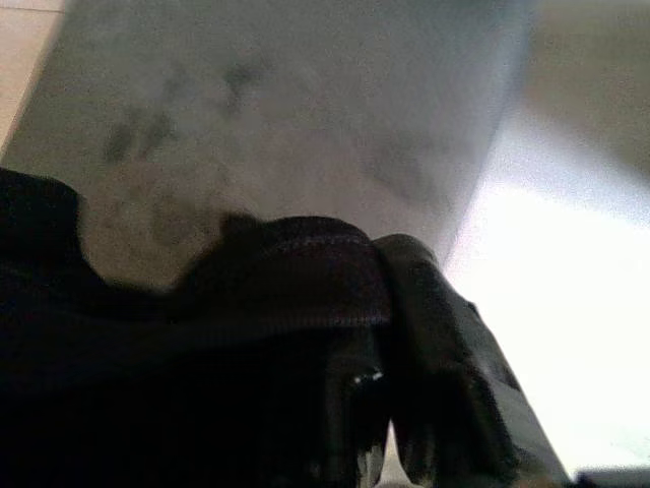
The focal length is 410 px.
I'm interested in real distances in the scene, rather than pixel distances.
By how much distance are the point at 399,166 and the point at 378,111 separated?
5.0 centimetres

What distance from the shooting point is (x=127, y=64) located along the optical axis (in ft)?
1.467

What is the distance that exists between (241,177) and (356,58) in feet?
0.476

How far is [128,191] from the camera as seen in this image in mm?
418

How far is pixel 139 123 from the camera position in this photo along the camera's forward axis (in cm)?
42.5

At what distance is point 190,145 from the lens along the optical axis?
395 millimetres

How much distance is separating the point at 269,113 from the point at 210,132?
64 mm

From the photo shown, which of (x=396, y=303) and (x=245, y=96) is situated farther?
(x=245, y=96)

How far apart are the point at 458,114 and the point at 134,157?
1.051 ft

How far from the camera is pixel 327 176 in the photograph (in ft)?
1.121

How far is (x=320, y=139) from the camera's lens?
34.8 centimetres

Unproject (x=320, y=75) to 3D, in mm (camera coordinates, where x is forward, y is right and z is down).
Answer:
(358, -5, -145)

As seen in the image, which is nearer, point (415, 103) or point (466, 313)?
point (466, 313)

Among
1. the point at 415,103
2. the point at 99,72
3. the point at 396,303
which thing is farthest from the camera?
the point at 99,72

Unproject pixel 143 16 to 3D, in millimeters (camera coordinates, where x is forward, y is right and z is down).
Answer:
(451, -204, -250)

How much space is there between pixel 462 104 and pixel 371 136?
0.079 m

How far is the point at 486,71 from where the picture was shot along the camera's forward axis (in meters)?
0.333

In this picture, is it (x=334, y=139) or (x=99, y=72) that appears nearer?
(x=334, y=139)

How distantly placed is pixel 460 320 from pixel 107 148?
0.470 m

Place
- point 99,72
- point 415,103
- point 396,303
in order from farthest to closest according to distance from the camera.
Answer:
point 99,72 → point 415,103 → point 396,303

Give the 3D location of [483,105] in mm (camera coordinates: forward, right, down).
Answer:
(340, 132, -113)

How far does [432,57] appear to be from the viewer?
1.088 ft

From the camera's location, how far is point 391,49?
342mm
